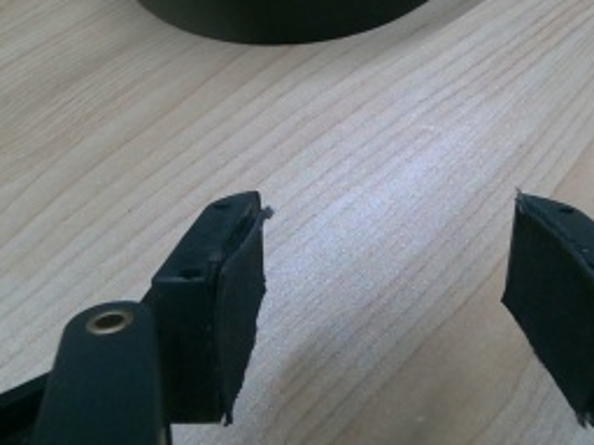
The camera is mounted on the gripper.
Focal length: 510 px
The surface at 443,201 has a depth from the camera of 0.14 m.
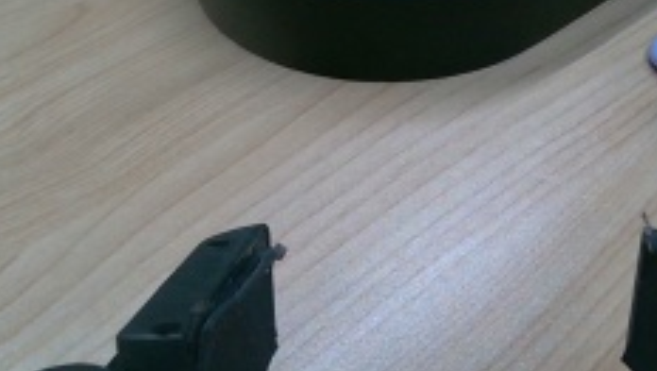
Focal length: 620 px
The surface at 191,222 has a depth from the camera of 0.17 m.
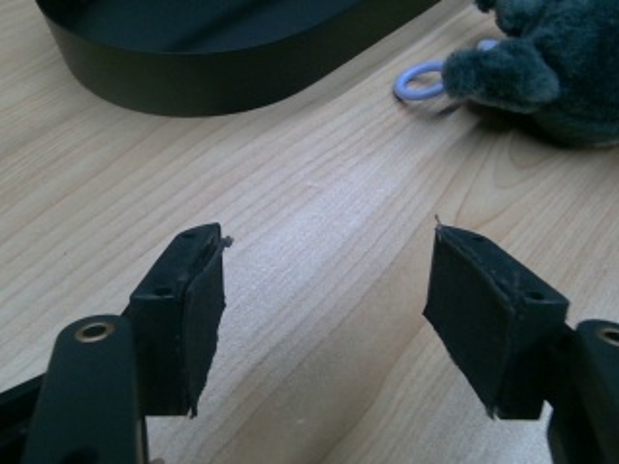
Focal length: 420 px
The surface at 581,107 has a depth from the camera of 0.16 m.
